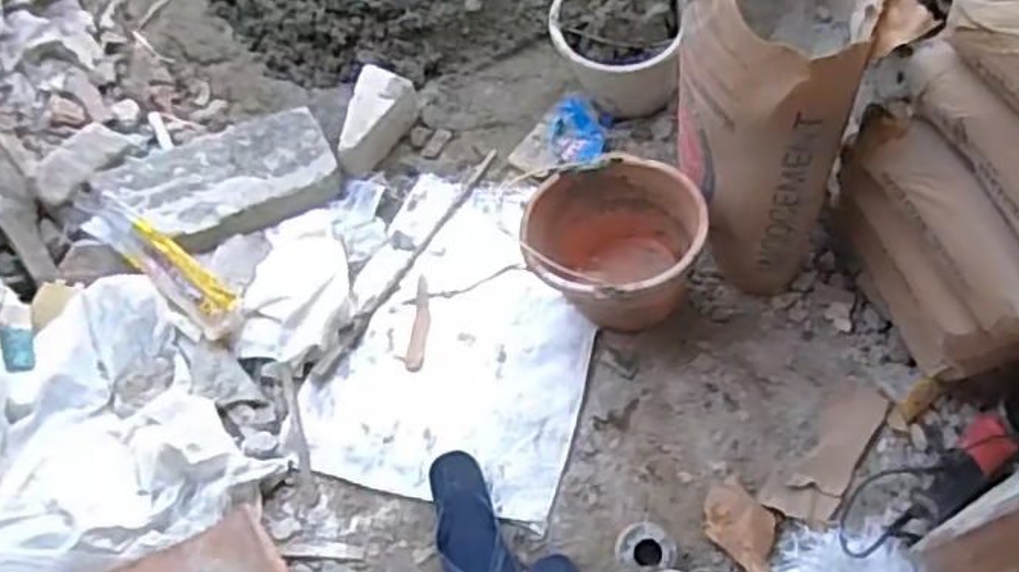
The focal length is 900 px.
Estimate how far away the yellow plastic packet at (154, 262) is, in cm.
151.9
